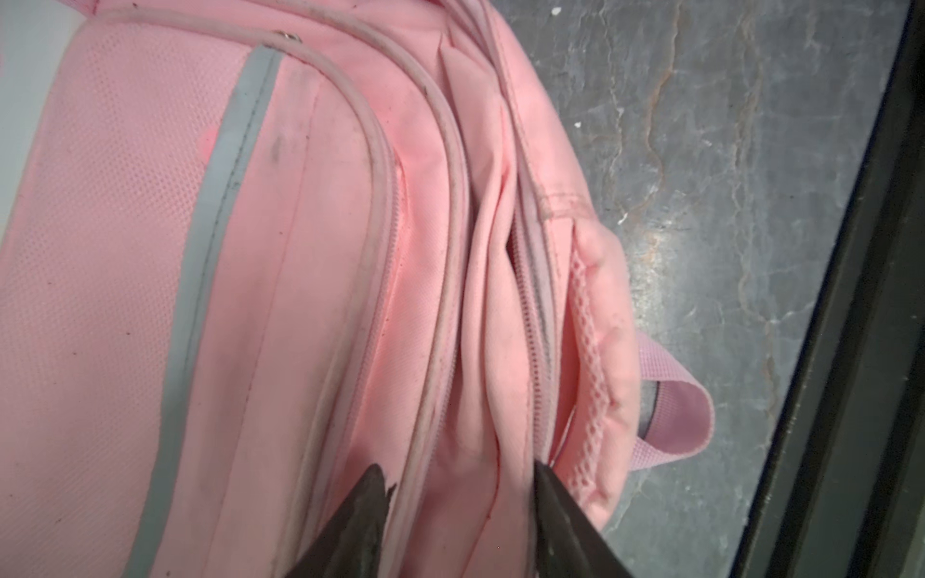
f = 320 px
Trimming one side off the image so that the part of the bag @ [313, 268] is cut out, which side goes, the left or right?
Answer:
Left.
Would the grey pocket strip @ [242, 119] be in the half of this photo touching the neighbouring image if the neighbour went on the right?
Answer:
No.
